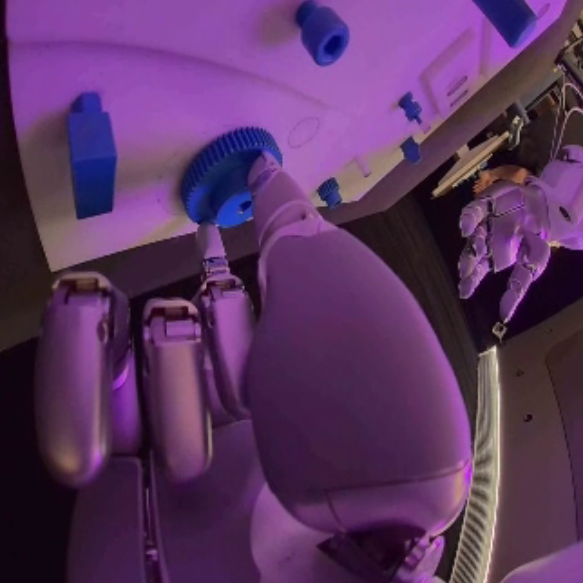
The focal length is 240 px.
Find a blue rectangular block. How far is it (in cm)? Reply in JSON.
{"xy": [91, 151], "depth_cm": 5.0}
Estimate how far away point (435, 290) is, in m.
1.66
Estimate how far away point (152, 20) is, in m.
0.04
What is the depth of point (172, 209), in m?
0.13
